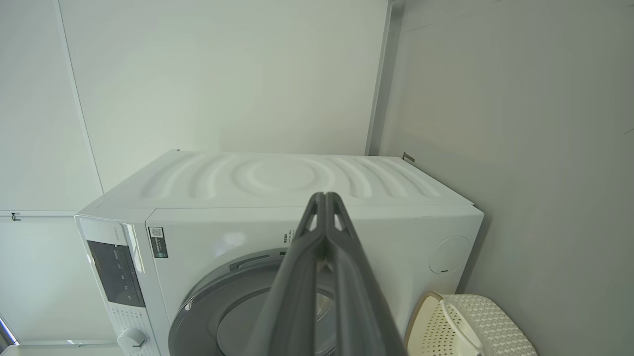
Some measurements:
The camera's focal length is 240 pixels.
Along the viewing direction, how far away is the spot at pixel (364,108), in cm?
105.4

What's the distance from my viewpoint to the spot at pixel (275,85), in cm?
98.4

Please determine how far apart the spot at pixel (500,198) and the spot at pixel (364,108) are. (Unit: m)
0.679

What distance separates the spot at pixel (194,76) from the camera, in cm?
92.4

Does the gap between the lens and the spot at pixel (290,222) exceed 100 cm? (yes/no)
no

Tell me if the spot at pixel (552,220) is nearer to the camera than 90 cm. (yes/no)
yes

